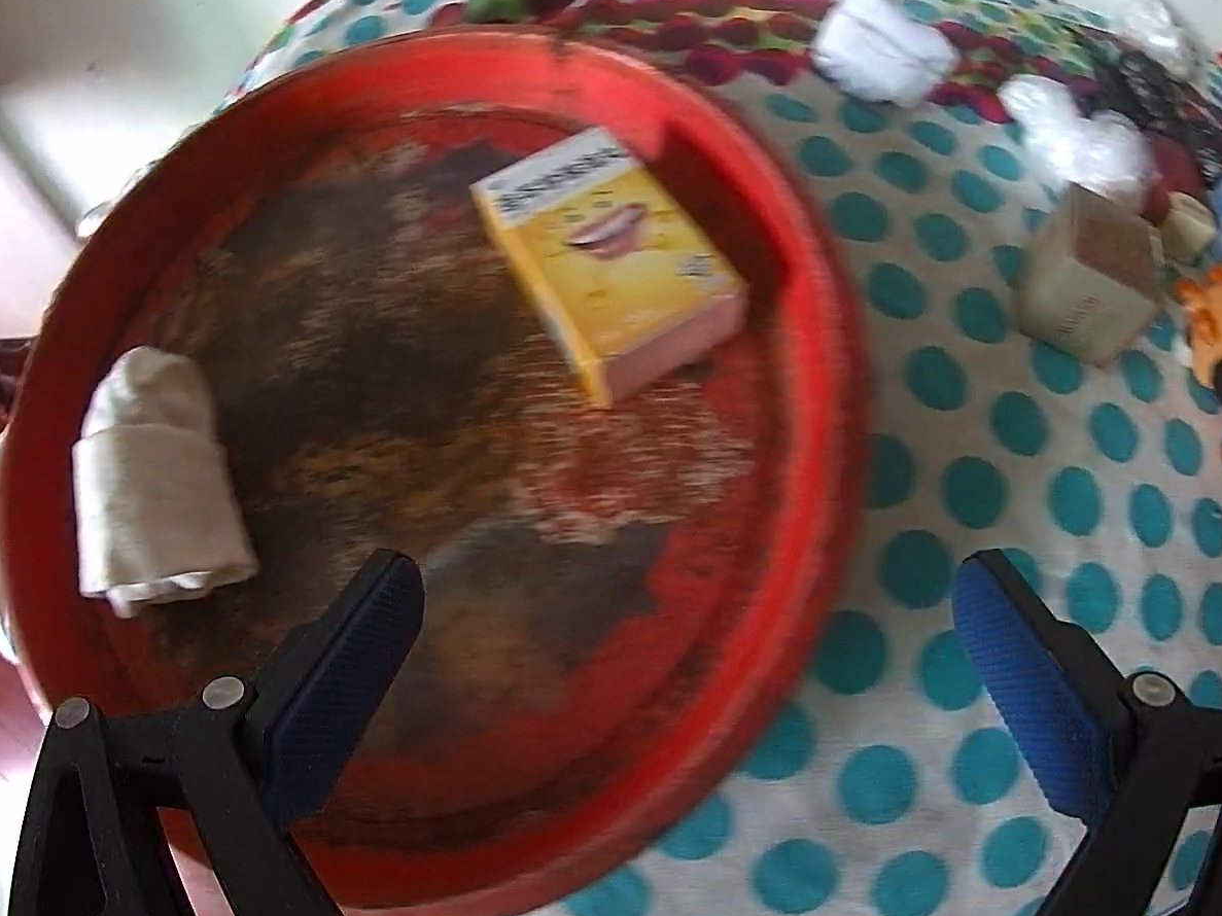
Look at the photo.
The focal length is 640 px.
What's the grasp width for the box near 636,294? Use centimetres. About 5.5 cm across.
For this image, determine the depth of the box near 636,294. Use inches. 7.1 in.
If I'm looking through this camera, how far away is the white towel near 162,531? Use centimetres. Roughly 13.0 cm from the viewpoint.
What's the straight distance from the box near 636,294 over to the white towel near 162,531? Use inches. It comes to 6.3 in.
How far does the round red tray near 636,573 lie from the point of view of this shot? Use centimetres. Somewhere near 17.4 cm.
